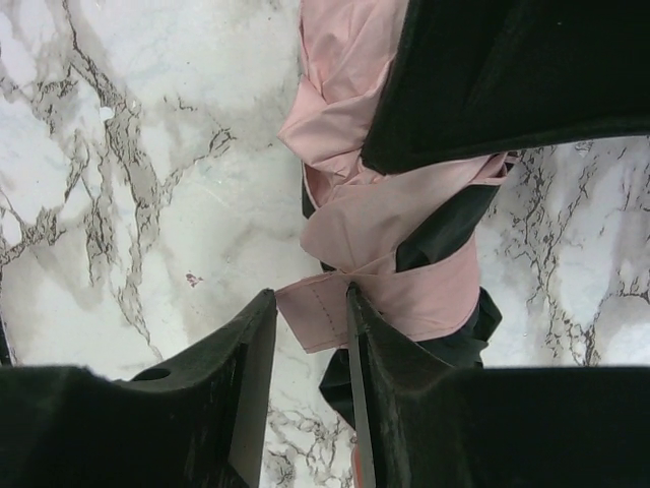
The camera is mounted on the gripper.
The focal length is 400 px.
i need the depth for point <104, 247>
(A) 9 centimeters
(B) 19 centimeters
(B)
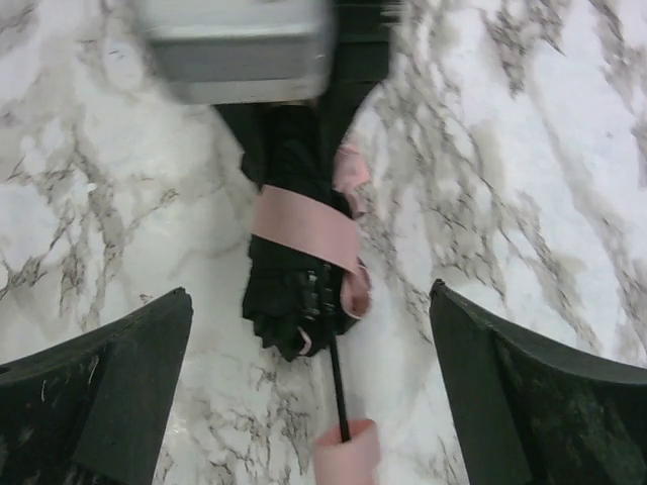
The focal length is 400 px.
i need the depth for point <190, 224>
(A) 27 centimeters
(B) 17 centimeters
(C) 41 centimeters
(A)
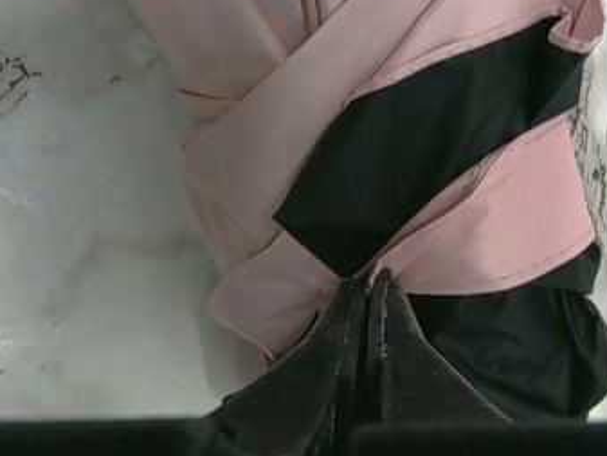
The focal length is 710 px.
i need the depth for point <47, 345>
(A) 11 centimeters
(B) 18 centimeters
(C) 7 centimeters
(B)
